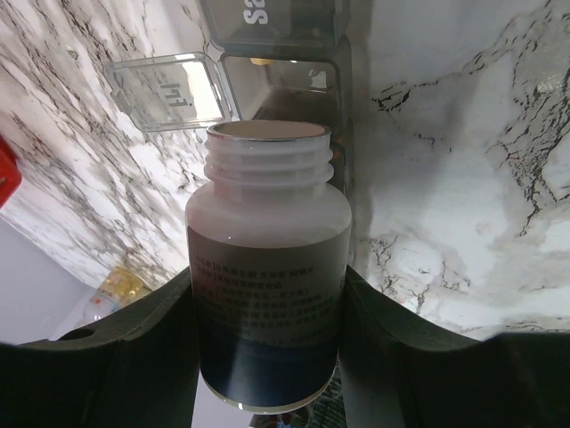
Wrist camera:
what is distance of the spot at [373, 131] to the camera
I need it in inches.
5.1
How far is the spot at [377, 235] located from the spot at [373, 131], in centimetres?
6.8
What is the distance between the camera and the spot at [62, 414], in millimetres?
49
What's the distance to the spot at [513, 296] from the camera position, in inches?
6.9
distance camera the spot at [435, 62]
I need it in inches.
4.0
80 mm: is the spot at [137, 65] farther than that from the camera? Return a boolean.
true
